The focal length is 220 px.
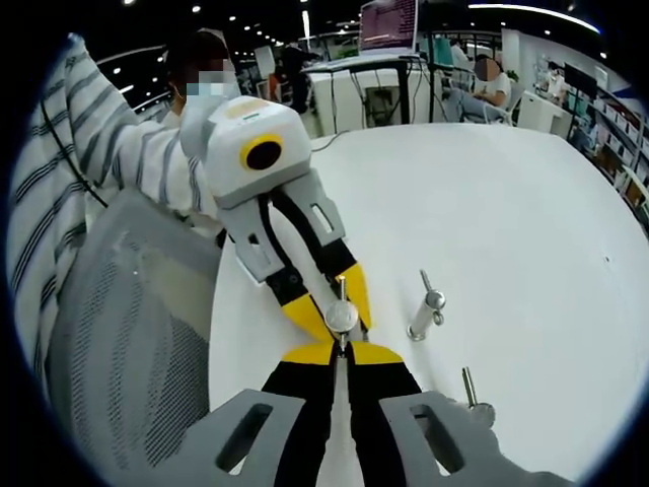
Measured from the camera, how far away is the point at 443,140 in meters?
0.367

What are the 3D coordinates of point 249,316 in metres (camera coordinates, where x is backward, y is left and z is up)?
(-0.194, 0.085, -0.069)

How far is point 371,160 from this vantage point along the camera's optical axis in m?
0.339

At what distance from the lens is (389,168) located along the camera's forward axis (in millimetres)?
316

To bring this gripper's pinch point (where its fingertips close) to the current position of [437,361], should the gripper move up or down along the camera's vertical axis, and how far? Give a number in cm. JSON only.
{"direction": "down", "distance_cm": 3.1}

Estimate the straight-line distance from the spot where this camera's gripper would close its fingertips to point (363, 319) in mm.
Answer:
28

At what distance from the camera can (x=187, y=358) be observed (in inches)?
6.62

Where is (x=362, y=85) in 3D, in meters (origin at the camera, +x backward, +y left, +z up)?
(-1.509, -0.243, 1.434)

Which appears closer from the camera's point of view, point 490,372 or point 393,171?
point 490,372

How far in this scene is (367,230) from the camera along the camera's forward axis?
241 mm

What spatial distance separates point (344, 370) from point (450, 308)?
0.350ft

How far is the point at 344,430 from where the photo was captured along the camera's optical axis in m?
0.118

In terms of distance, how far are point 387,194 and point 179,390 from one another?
0.347 meters

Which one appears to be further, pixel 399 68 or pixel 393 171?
pixel 399 68

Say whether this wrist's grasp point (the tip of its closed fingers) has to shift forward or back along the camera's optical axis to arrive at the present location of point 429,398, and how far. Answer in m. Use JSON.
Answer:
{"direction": "back", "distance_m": 0.075}

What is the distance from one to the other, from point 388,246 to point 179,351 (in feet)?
0.844

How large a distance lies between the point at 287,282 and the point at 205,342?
15.5 cm

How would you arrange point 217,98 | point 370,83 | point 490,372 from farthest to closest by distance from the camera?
point 370,83
point 490,372
point 217,98

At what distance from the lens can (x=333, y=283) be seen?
0.149 metres

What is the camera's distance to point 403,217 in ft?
0.806

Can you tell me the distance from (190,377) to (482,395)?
280mm

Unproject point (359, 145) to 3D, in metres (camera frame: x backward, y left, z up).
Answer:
(-0.385, -0.047, 0.198)

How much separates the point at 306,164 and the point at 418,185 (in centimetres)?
19.4

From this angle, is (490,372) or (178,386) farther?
(178,386)

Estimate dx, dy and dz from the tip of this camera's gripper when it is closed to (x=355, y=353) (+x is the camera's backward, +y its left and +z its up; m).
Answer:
(0.030, -0.006, 0.010)

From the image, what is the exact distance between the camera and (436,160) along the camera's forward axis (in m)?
0.318

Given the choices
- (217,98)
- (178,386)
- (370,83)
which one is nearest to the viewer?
(217,98)
